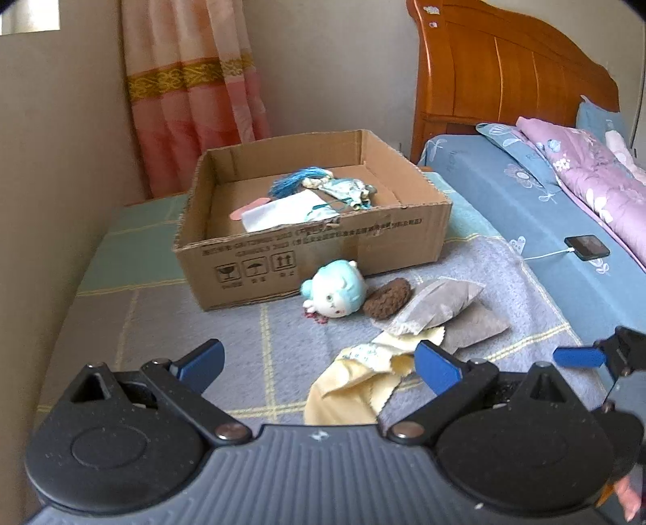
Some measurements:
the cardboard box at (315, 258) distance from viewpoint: 259 millimeters
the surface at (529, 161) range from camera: 750 millimeters
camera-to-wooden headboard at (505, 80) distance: 864 millimeters
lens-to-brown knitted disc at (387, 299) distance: 232 millimeters
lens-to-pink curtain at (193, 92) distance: 546 millimeters
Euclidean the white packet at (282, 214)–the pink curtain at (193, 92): 471 millimeters
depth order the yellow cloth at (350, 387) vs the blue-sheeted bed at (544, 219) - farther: the blue-sheeted bed
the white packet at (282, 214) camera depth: 327 millimeters
